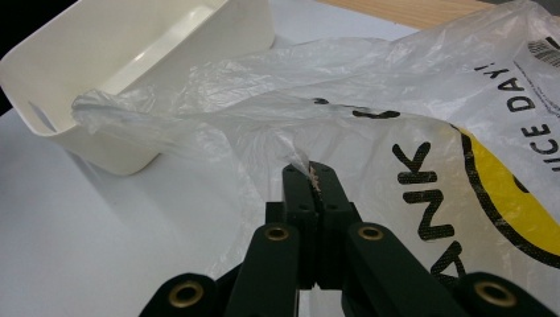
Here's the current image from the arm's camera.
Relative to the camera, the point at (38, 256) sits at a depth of 0.28 m.
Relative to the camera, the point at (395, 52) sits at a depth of 0.27 m.
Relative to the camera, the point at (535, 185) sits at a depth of 0.19 m.
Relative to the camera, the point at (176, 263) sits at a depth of 0.25 m.
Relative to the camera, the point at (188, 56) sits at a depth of 0.27 m.
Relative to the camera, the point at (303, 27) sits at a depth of 0.37 m.
